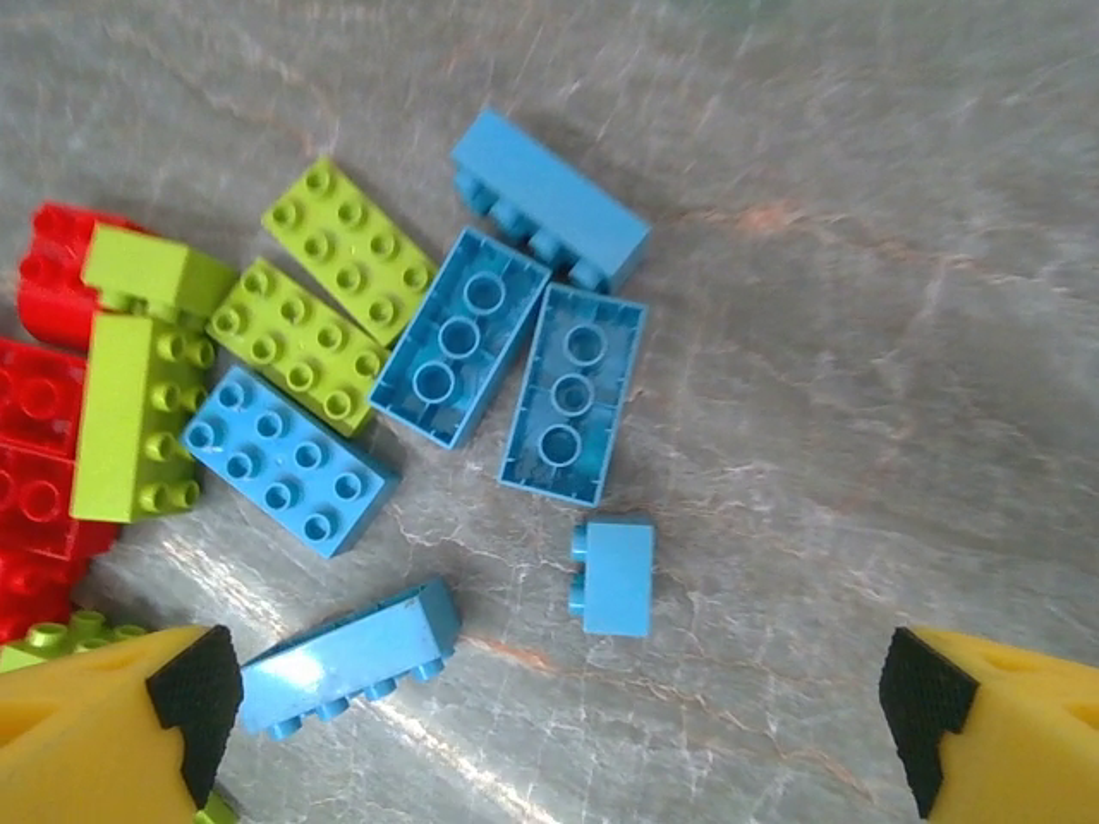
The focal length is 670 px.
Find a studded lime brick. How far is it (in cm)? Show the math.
Position in the image: (337, 232)
Edge pixels: (321, 284), (387, 218)
Size in the image = sqrt((387 - 321)^2 + (284 - 218)^2) = 93 px
Real size ≈ 3.2 cm
Distance = focal length * real size / size in the image = 670 * 3.2 / 93 = 23.1 cm
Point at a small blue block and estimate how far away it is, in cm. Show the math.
Position in the image: (437, 385)
Edge pixels: (412, 427), (514, 250)
Size in the image = sqrt((514 - 412)^2 + (427 - 250)^2) = 204 px
Real size ≈ 6.4 cm
Distance = focal length * real size / size in the image = 670 * 6.4 / 204 = 21.0 cm
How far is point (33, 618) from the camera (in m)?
0.215
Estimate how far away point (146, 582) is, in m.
0.233
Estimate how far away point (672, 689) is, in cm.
22.1
